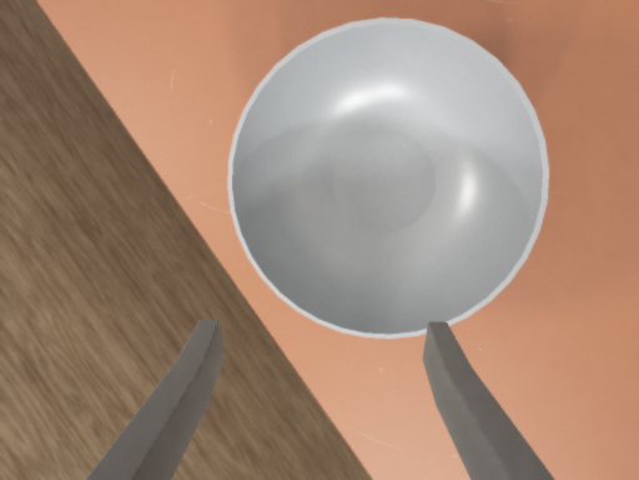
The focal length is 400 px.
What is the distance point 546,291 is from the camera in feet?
0.940

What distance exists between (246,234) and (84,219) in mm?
578

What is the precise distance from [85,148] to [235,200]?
70.9 cm

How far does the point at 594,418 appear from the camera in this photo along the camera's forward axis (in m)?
0.299

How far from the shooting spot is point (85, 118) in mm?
857

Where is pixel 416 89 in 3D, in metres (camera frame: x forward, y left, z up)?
(0.261, -0.063, 0.098)

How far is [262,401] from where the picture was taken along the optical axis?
0.838 metres

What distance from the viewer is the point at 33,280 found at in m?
0.576

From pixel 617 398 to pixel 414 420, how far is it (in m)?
0.149

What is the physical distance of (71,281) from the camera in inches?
24.61

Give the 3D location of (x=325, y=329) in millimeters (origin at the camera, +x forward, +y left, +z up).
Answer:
(337, -5, -76)

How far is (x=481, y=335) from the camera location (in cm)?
30.6

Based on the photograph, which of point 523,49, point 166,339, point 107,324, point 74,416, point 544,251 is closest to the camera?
point 523,49

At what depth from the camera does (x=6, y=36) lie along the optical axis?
79.4cm

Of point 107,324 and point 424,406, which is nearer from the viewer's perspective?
point 424,406

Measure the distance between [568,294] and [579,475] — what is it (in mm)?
151

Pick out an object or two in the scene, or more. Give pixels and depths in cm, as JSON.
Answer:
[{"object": "bowl", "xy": [388, 178], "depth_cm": 29.1}]

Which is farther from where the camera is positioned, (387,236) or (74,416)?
(74,416)
